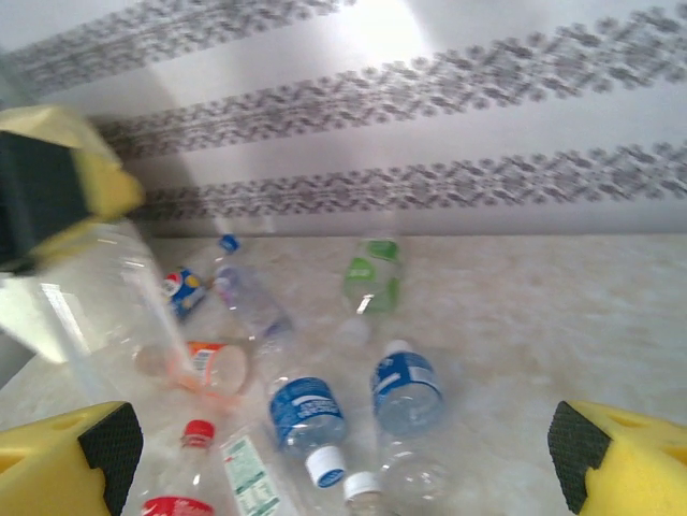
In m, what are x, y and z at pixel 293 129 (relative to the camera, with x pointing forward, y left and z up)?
(0.582, 0.069, 0.183)

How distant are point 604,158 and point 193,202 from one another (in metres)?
0.633

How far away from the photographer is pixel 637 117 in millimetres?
429

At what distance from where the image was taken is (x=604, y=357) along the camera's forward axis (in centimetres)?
39.3

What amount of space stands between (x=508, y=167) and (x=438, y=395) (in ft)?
0.976

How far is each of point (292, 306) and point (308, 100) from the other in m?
0.273

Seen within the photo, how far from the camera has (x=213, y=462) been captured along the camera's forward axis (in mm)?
434

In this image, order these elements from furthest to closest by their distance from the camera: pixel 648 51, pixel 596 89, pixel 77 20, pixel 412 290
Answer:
pixel 77 20, pixel 412 290, pixel 596 89, pixel 648 51

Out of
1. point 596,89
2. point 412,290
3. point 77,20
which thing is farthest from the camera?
point 77,20

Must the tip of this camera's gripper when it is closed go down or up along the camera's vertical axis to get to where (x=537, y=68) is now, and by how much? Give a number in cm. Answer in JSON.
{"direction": "up", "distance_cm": 23.4}

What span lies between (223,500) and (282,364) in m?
0.155

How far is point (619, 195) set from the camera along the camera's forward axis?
48.8cm

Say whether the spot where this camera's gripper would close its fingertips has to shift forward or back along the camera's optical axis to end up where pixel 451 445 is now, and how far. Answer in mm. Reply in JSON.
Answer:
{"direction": "forward", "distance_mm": 282}

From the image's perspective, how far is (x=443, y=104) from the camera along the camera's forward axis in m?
0.488

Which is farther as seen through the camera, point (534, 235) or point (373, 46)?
point (534, 235)

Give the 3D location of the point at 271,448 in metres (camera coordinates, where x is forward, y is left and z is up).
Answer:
(0.360, 0.062, -0.159)

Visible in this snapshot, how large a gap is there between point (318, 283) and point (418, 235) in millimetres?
162

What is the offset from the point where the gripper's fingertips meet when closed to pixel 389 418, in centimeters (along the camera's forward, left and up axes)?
(27.6, -3.9, -10.1)

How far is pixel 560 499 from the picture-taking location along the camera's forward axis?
320 mm

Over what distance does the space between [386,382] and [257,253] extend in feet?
1.304

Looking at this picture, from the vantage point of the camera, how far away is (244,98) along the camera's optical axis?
57.4 centimetres

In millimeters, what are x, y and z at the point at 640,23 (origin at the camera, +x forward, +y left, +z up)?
(378, -268, 216)

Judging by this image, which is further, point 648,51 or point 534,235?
point 534,235

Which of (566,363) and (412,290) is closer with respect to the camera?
(566,363)

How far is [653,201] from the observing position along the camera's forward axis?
47.9 centimetres

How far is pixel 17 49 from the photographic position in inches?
25.66

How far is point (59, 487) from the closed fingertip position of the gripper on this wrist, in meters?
0.053
